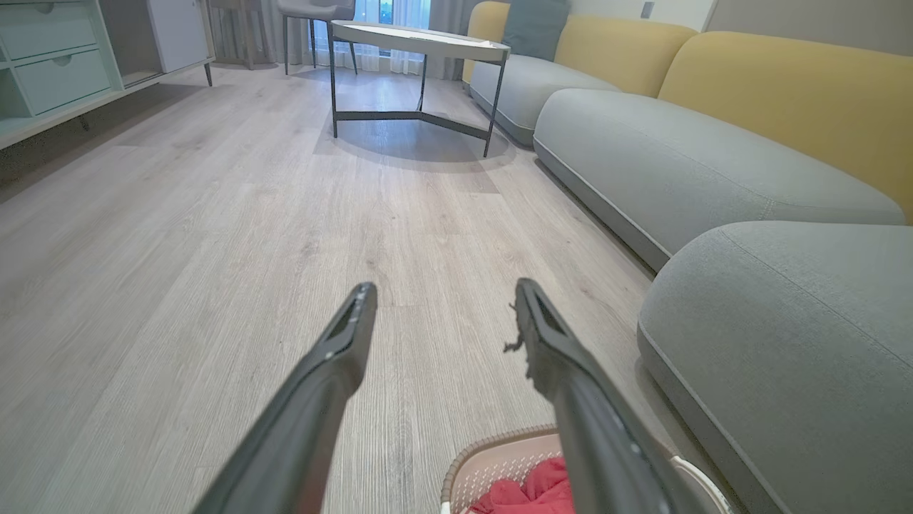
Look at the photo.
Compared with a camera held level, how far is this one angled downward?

~36 degrees

